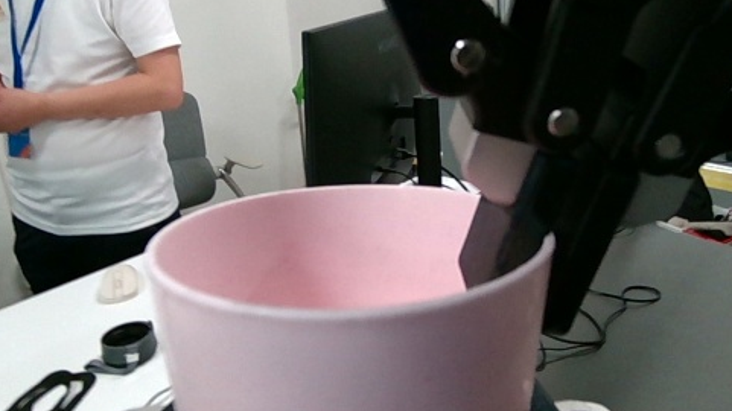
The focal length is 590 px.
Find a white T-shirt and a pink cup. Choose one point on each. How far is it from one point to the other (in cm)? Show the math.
White T-shirt: at (96, 175), depth ~ 116.0 cm
Pink cup: at (353, 388), depth ~ 8.8 cm
Gap in the image plane ~ 61.4 cm
Depth gap = 116.0 - 8.8 = 107.2 cm
Distance = sqrt(gap in the image plane**2 + depth gap**2) = sqrt(61.4**2 + 107.2**2) = 123.5 cm
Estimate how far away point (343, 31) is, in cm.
76.1
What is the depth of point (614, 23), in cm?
9.9
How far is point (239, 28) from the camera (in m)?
2.470
